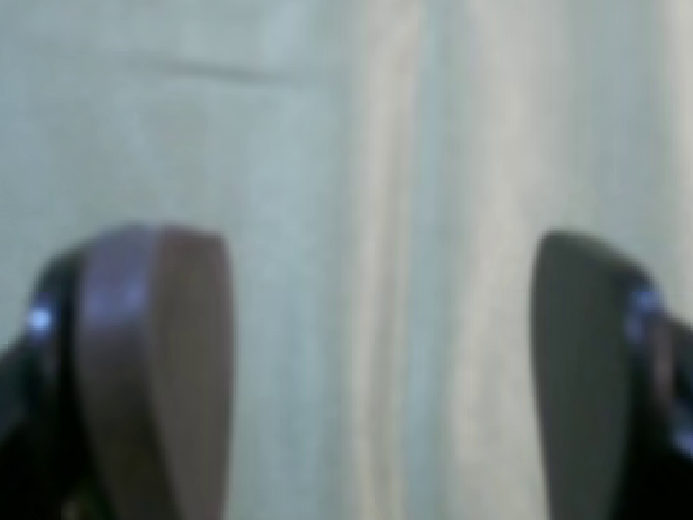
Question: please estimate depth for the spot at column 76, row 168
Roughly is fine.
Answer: 241 millimetres.

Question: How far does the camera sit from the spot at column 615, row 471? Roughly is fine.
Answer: 84 millimetres.

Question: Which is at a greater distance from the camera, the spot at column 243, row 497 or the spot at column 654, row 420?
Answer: The spot at column 243, row 497.

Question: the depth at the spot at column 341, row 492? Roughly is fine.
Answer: 226 millimetres.

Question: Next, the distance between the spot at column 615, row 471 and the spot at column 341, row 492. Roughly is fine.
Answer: 149 millimetres.

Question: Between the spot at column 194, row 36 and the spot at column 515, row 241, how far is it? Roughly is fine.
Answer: 104 millimetres.

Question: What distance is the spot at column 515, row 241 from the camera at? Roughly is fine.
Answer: 247 millimetres.

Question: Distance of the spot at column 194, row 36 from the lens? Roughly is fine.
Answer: 254 millimetres.

